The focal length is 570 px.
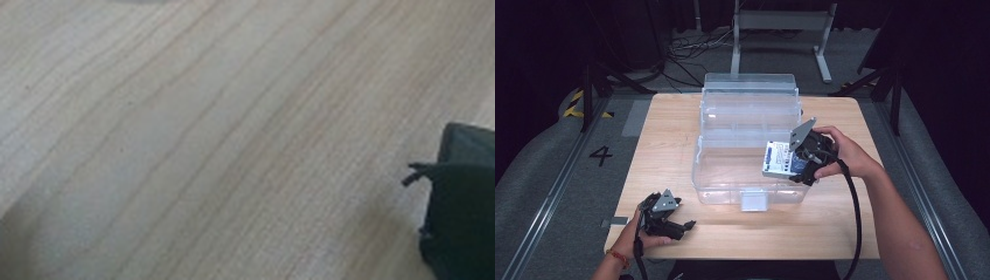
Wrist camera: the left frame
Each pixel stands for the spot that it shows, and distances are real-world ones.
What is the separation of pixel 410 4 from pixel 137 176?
7.2 cm

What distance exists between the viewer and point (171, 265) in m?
0.099

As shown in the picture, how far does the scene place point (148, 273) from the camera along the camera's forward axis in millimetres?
98

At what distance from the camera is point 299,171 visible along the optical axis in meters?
0.111

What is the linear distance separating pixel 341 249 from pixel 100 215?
4.4 centimetres

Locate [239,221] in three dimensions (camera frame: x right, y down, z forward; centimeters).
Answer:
(-0.2, 1.5, 10.5)

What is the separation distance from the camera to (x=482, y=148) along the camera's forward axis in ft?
0.283

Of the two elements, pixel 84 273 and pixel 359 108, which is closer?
pixel 84 273

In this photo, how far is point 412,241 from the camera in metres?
0.107

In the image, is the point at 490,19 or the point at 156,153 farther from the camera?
the point at 490,19

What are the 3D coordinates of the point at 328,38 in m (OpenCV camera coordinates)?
(0.017, -0.022, 0.126)

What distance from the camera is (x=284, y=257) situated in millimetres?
102

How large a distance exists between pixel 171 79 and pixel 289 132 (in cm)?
2.6

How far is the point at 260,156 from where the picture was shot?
11.1cm

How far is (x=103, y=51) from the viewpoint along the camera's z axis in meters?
0.118

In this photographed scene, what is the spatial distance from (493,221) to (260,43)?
0.061m

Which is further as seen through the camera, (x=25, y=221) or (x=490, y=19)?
(x=490, y=19)

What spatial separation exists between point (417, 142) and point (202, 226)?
0.046 m

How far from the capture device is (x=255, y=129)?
0.114m

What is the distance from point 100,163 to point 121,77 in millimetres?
20

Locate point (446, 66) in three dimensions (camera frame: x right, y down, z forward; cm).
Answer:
(4.1, -1.5, 12.6)
